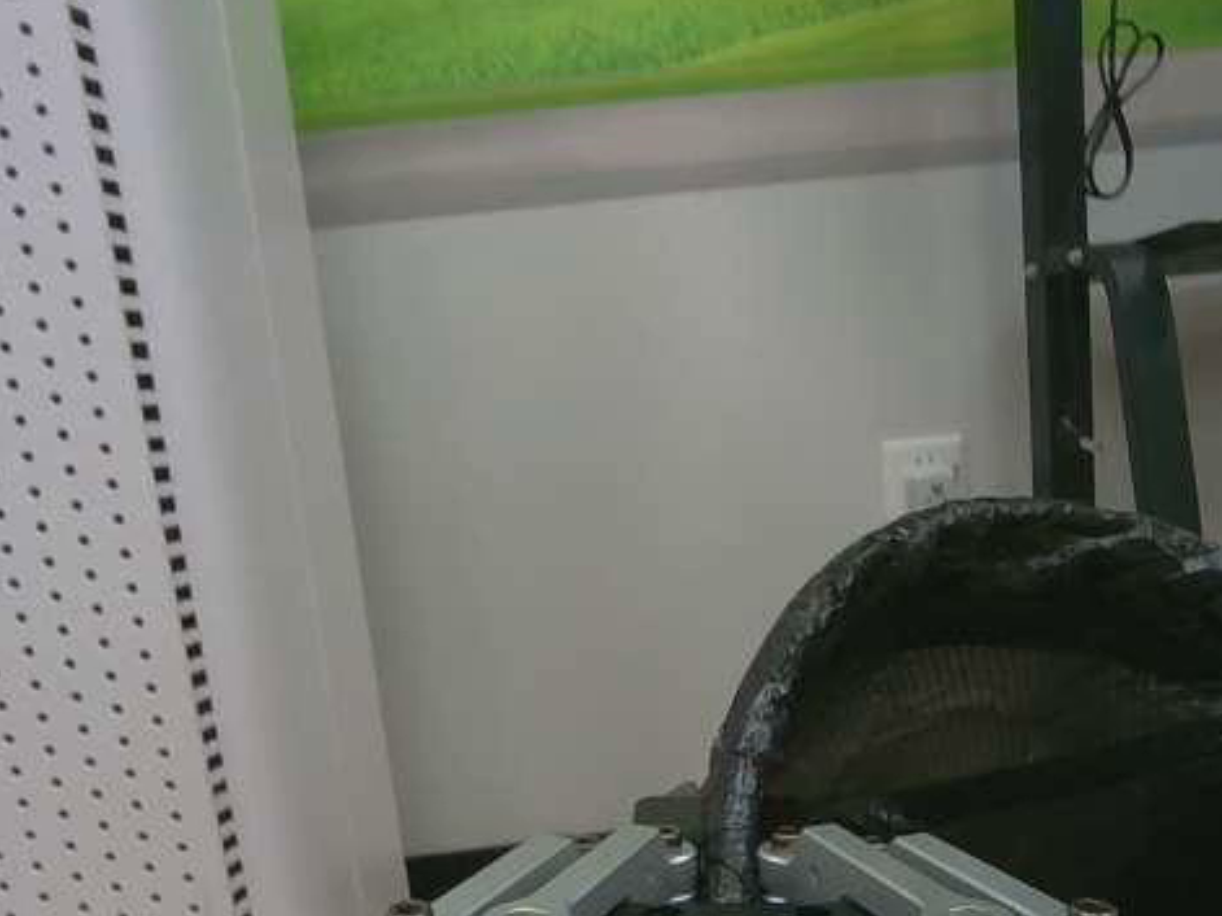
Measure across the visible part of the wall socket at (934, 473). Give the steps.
Actual span ≈ 7.2 cm
Edge pixels: (883, 479), (963, 470)
Span in pixels = √((963 − 883)² + (479 − 470)²) = 81 px
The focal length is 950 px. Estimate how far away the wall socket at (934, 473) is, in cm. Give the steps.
Distance = focal length × actual span ÷ span in pixels = 950 × 7.2 ÷ 81 = 84.4 cm
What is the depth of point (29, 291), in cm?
35.3
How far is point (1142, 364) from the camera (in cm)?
62.6
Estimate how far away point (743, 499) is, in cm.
83.8
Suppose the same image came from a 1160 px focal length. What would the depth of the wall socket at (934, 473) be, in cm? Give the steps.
Distance = focal length × actual span ÷ span in pixels = 1160 × 7.2 ÷ 81 = 103.1 cm
